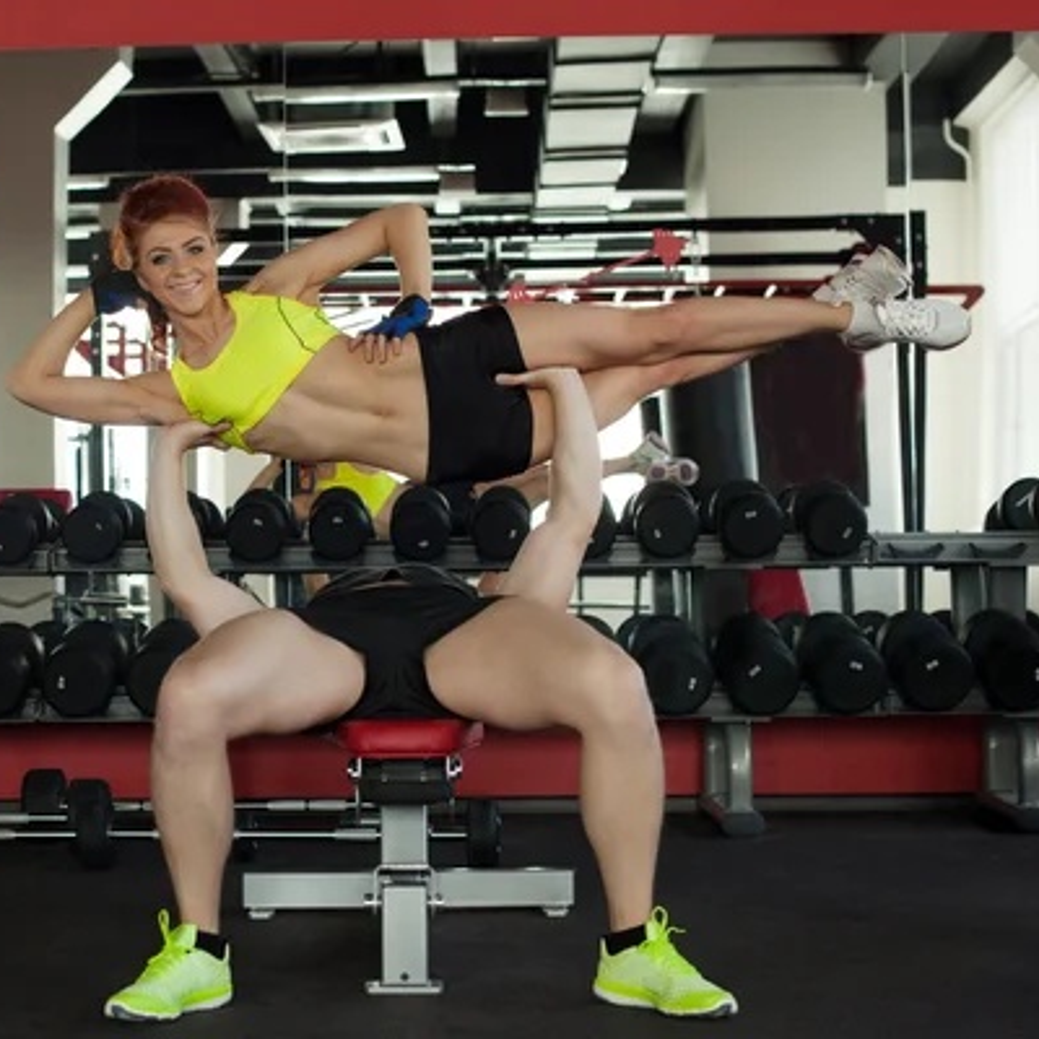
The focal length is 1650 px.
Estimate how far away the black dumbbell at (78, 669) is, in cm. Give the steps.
Endpoints: (85, 621), (84, 717)
Real span ≈ 24.9 cm
Span in pixels = √((85 − 84)² + (717 − 621)²) = 96 px
Depth = focal length × real span / span in pixels = 1650 × 24.9 / 96 = 428.0 cm
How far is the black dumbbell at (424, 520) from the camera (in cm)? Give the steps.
Endpoints: (420, 485), (420, 563)
Real span ≈ 20.0 cm
Span in pixels = 563 − 485 = 78 px
Depth = focal length × real span / span in pixels = 1650 × 20.0 / 78 = 423.1 cm
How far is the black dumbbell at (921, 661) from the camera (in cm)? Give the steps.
Endpoints: (926, 613), (926, 712)
Real span ≈ 25.4 cm
Span in pixels = 712 − 613 = 99 px
Depth = focal length × real span / span in pixels = 1650 × 25.4 / 99 = 423.3 cm
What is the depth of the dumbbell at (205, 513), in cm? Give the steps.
Endpoints: (191, 491), (213, 540)
Real span ≈ 14.9 cm
Span in pixels = √((213 − 191)² + (540 − 491)²) = 54 px
Depth = focal length × real span / span in pixels = 1650 × 14.9 / 54 = 455.3 cm
